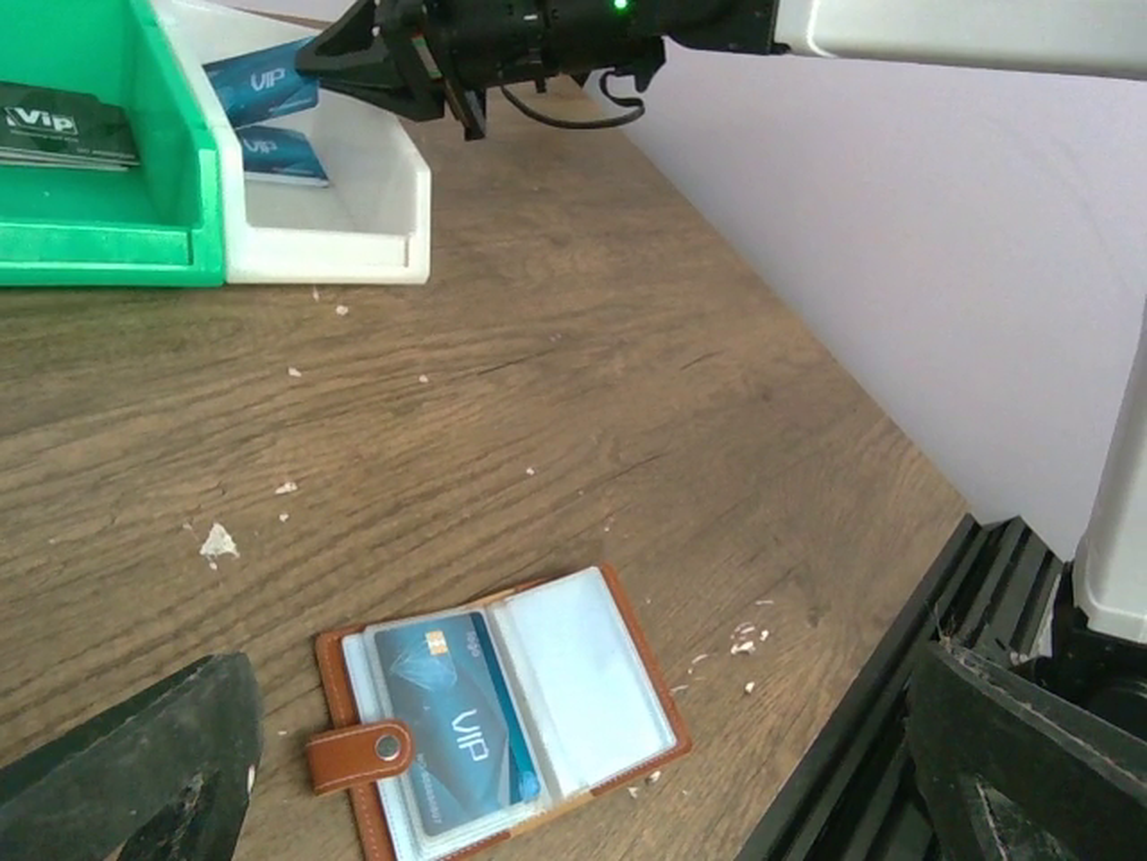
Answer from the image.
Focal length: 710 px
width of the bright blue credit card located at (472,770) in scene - 46 mm
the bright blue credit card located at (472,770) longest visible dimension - 85 mm
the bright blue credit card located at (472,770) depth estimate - 292 mm
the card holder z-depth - 332 mm
